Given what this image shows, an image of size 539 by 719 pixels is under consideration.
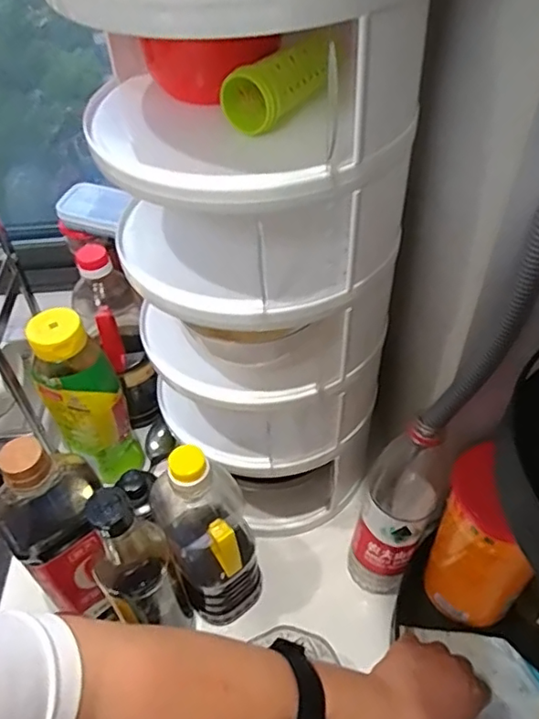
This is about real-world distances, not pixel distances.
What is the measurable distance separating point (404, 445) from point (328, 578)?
19.9 centimetres

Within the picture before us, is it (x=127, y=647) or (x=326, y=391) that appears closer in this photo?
(x=127, y=647)

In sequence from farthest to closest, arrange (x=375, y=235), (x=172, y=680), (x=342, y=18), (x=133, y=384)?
1. (x=133, y=384)
2. (x=375, y=235)
3. (x=172, y=680)
4. (x=342, y=18)

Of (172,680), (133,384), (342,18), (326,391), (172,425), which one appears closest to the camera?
(342,18)

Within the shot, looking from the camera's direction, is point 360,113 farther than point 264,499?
No

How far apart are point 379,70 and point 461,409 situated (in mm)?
275

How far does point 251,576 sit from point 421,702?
0.193 meters

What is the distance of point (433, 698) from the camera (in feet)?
1.396

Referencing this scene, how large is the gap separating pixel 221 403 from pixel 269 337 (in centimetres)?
10.0

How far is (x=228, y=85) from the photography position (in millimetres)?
369

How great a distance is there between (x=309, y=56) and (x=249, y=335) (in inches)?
7.83

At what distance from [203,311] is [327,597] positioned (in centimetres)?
36.0

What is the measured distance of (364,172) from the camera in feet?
1.164

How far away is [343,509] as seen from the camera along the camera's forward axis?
2.181 feet

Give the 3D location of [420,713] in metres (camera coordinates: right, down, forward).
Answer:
(0.109, 0.255, 0.412)

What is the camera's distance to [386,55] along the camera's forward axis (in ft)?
1.049

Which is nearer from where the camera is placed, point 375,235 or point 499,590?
point 375,235

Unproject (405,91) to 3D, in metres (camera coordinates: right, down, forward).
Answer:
(0.085, -0.167, 0.357)

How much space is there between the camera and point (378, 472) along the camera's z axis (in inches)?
21.12

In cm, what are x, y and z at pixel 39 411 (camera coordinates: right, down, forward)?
(-28.1, 6.3, 69.7)

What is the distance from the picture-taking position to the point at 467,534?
46.8 centimetres

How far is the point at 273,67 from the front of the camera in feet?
1.222

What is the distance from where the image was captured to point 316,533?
65.1cm
